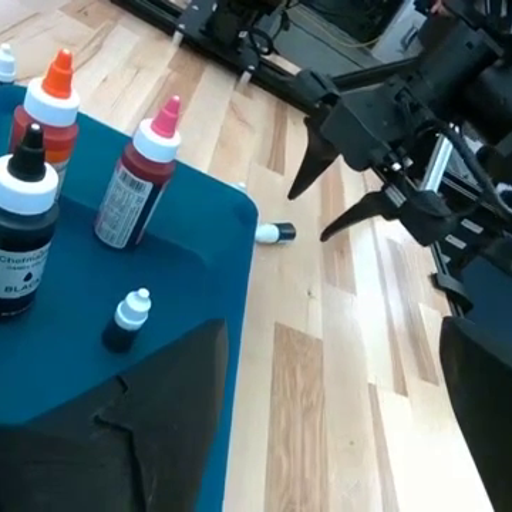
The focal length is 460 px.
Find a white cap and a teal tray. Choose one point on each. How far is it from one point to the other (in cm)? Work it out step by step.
White cap: at (132, 307), depth ~ 26.1 cm
Teal tray: at (23, 364), depth ~ 25.0 cm
Gap in the image plane ~ 6.4 cm
Depth gap = 26.1 - 25.0 = 1.1 cm
Distance = sqrt(gap in the image plane**2 + depth gap**2) = sqrt(6.4**2 + 1.1**2) = 6.5 cm
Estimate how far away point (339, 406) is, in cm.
35.3
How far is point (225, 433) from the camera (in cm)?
21.5
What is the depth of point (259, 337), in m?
0.357
